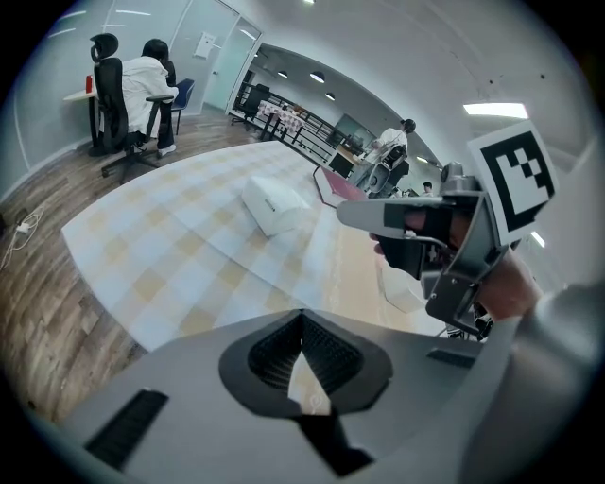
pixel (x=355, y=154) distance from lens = 2733 millimeters
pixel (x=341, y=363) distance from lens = 62 millimeters
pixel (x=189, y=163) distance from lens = 235 millimeters
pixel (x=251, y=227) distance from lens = 233 millimeters
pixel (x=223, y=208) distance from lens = 222 millimeters
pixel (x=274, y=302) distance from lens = 179 millimeters
